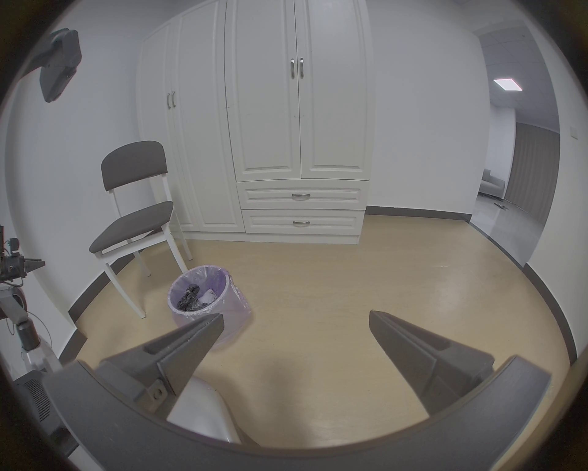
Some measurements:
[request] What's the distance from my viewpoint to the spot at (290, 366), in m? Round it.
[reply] 0.46 meters, roughly.
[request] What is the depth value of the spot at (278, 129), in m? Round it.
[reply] Approximately 0.75 meters.
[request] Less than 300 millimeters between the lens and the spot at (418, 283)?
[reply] No
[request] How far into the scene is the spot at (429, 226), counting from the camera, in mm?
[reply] 1268 millimeters from the camera.
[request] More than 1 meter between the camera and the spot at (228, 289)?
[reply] No
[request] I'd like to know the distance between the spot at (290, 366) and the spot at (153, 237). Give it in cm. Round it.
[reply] Approximately 71 centimeters.
